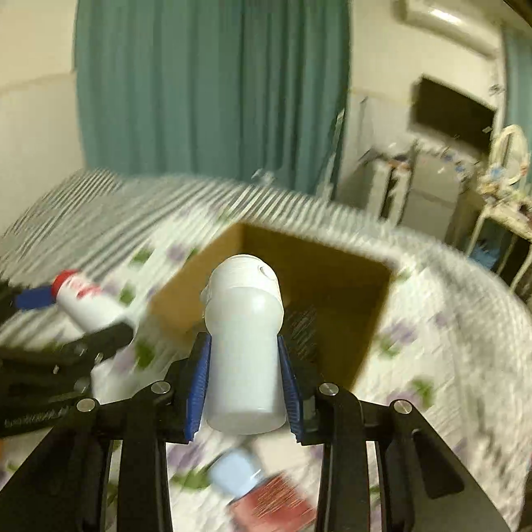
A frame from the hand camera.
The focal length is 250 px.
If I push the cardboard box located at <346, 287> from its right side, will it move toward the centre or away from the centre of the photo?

toward the centre

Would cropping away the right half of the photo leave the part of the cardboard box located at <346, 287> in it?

no

